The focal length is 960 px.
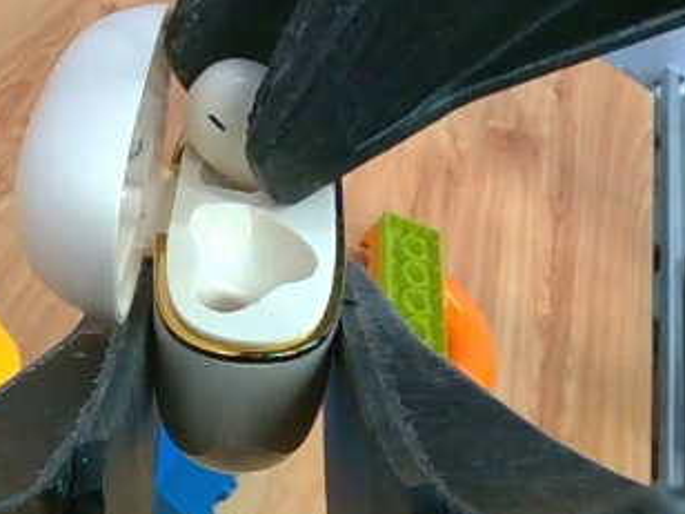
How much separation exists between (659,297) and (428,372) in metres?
0.561

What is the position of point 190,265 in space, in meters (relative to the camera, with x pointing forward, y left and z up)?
(0.111, 0.018, -0.001)

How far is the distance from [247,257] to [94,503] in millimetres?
48

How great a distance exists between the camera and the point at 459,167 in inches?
23.20

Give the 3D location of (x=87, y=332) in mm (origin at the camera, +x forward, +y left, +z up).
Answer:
(112, 30, -9)

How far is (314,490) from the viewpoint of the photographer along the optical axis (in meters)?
0.417

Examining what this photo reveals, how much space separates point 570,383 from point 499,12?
0.441 m

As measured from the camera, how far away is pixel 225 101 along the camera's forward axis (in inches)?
4.80

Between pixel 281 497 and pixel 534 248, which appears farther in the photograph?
pixel 534 248

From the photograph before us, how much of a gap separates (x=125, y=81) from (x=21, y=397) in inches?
1.57

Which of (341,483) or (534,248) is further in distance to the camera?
(534,248)

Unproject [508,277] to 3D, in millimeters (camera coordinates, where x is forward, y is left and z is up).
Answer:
(559, -92, -10)

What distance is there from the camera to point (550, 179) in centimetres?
63.3

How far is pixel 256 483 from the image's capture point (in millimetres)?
404

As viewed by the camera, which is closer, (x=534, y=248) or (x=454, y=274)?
(x=454, y=274)

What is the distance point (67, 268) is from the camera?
0.101 m

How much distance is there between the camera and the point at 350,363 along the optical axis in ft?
0.356

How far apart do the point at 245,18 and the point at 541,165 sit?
1.740ft

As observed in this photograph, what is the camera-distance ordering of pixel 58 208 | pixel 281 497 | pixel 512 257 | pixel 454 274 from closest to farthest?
pixel 58 208, pixel 281 497, pixel 454 274, pixel 512 257

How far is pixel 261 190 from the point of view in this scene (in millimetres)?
120

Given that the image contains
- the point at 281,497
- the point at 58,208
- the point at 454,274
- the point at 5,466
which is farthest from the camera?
the point at 454,274

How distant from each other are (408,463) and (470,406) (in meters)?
0.018

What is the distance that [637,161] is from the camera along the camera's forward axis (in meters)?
0.700
